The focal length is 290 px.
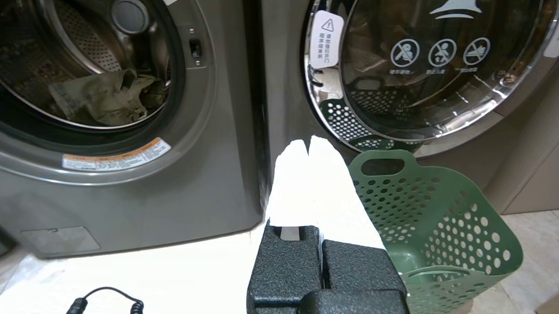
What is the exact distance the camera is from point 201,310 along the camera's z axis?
0.74m

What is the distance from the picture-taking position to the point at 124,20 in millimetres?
944

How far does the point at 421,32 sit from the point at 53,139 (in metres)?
0.79

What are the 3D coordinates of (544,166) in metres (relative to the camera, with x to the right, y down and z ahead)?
(0.734, 0.027, 0.795)

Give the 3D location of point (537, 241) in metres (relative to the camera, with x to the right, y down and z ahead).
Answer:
(0.793, 0.259, 0.880)

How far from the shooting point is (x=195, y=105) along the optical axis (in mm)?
633

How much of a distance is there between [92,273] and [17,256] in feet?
0.81

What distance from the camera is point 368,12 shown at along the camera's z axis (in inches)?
19.72

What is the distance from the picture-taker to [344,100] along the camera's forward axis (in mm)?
594

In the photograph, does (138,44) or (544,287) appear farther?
(138,44)

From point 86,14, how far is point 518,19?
3.782 ft

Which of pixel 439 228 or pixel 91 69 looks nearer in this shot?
pixel 439 228

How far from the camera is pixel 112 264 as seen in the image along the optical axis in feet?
2.74

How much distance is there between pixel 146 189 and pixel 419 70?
0.67 meters

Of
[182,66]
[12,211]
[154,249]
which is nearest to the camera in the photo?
[182,66]

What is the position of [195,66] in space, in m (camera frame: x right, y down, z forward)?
(-0.166, -0.180, 0.590)

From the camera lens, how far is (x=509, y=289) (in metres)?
0.77

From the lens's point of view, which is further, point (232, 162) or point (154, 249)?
point (154, 249)

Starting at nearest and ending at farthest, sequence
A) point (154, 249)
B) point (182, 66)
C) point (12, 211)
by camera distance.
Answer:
point (182, 66), point (12, 211), point (154, 249)

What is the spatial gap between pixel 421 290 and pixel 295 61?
468mm

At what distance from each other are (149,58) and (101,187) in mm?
544

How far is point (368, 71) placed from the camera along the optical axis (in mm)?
573

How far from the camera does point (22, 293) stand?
0.78 m
